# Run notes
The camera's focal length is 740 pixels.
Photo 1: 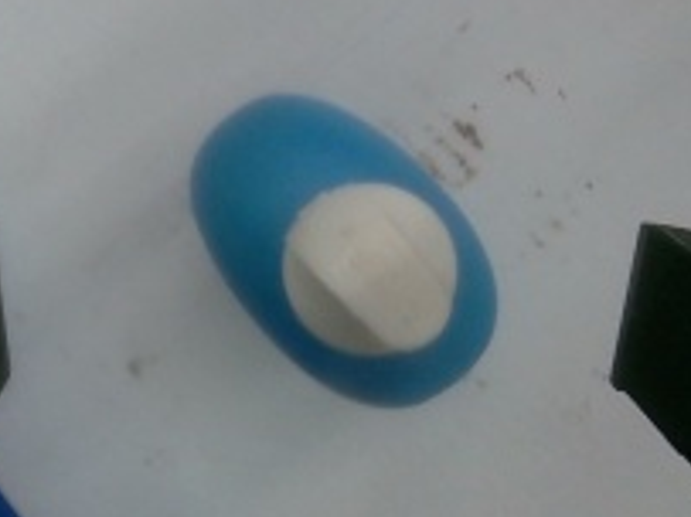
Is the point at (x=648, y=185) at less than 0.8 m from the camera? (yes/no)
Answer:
yes
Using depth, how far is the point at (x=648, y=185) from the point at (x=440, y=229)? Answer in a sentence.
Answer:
It's about 0.229 m.
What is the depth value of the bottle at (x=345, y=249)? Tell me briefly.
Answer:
0.133 m or so.
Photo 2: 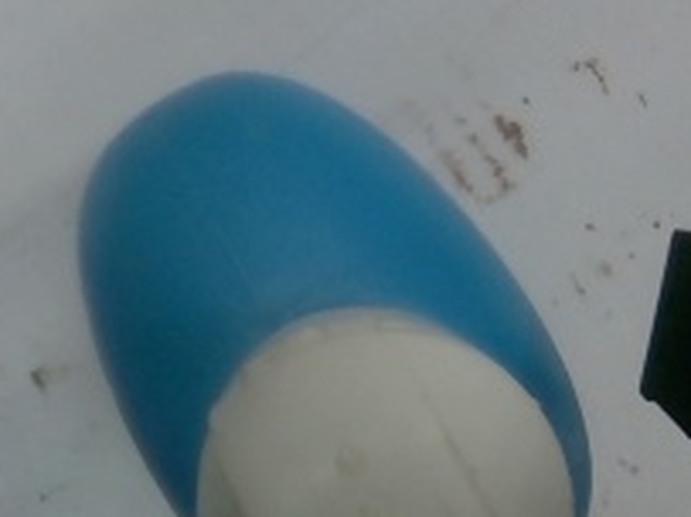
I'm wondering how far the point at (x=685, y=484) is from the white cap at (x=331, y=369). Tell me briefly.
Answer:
0.246 m or so.
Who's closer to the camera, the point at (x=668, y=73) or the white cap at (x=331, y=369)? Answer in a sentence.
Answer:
The white cap at (x=331, y=369) is in front.
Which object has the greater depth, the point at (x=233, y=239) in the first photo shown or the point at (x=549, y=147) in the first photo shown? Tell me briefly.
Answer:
The point at (x=549, y=147) in the first photo shown.
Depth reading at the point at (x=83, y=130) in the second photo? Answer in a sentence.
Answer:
Its depth is about 0.240 m.
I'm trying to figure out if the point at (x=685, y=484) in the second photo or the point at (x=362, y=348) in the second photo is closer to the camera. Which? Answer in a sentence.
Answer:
The point at (x=362, y=348) in the second photo is closer to the camera.
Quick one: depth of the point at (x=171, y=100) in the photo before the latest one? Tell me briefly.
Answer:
About 0.325 m from the camera.
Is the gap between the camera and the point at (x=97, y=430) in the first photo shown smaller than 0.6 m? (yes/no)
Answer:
yes
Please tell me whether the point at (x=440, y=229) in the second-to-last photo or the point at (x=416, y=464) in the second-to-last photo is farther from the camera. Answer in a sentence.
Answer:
The point at (x=416, y=464) in the second-to-last photo is further away.
